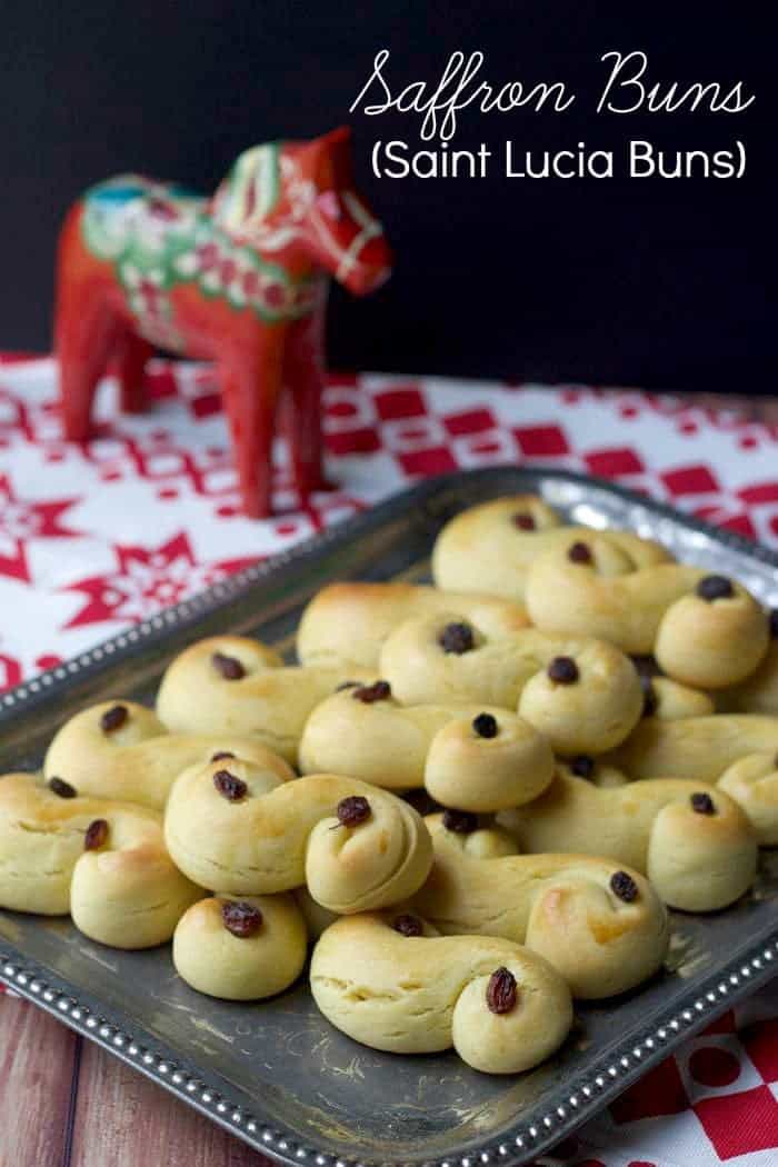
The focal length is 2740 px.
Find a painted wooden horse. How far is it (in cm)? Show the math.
Position in the image: (219, 290)
Opposite edges: (62, 375), (370, 213)
Span in pixels = √((370 - 62)² + (375 - 213)²) = 348 px
True span ≈ 15.5 cm
Distance from the camera = focal length × true span / span in pixels = 2740 × 15.5 / 348 = 122.0 cm
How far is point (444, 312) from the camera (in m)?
1.388
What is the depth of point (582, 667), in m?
1.047
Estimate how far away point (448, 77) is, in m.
1.272
